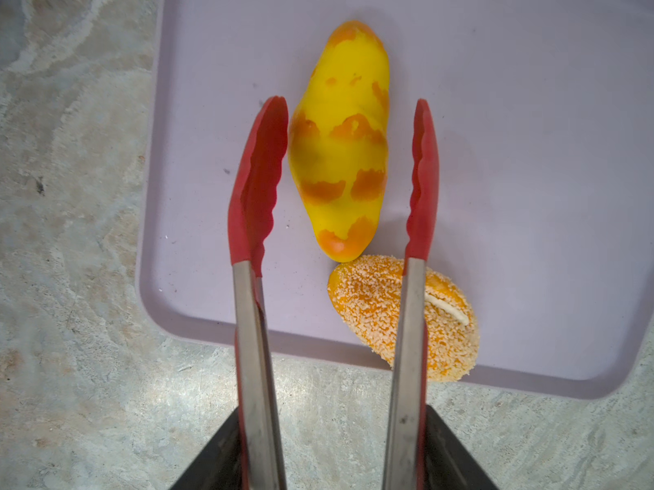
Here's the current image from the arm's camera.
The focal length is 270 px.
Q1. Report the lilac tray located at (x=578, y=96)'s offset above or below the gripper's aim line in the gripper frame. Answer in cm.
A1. The gripper should go 9.9 centimetres up.

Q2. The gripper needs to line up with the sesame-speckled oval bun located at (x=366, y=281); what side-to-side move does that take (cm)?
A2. 2.3 centimetres right, more or less.

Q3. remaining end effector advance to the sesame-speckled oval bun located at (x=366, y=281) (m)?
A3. About 0.082 metres along the axis.

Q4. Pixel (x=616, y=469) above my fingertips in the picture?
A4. No.

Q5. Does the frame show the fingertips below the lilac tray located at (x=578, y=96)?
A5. Yes.

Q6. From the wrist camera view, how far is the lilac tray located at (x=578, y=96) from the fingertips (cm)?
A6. About 25.5 centimetres.

